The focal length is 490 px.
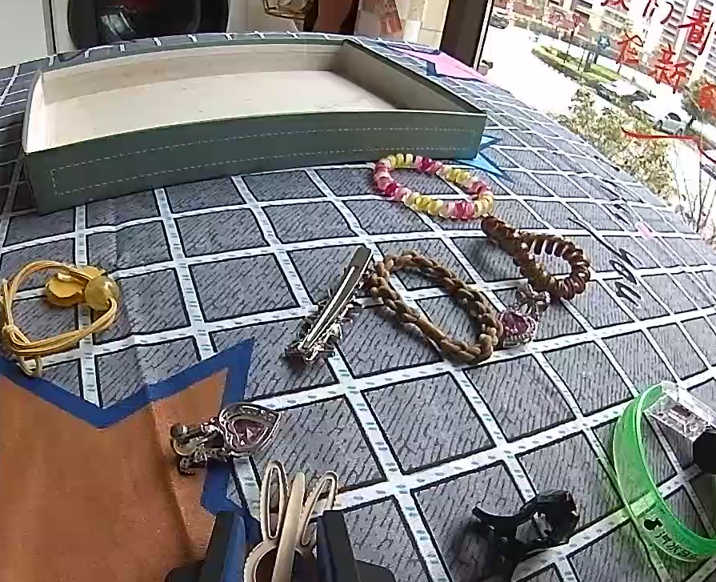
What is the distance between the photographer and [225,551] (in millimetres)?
83

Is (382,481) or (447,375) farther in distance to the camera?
(447,375)

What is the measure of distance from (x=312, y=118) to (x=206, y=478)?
20.5 centimetres

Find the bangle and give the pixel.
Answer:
[677, 484]

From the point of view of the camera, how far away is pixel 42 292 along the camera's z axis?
175 millimetres

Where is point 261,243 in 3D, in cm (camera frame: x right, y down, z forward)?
(-4.3, -2.2, 22.0)

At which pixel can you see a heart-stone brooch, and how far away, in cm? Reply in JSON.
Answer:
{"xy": [229, 436], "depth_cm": 13.8}

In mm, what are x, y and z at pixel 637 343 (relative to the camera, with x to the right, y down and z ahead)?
(145, 19, 226)

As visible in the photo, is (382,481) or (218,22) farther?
(218,22)

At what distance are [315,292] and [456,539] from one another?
0.112 metres

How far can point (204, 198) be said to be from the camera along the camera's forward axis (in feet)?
0.809

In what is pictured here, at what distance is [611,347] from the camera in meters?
0.217

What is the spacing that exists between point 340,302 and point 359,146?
0.144 metres

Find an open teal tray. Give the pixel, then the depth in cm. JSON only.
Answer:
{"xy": [245, 164], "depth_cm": 26.7}

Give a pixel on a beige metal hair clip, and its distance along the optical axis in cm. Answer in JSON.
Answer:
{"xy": [289, 564], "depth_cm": 10.9}

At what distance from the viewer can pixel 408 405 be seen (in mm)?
166

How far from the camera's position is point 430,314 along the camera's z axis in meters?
0.206

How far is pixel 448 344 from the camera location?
0.187 metres

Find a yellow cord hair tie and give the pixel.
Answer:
[57, 312]

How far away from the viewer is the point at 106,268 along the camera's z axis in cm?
19.1

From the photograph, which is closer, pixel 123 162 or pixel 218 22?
pixel 123 162

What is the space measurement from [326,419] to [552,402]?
92 mm
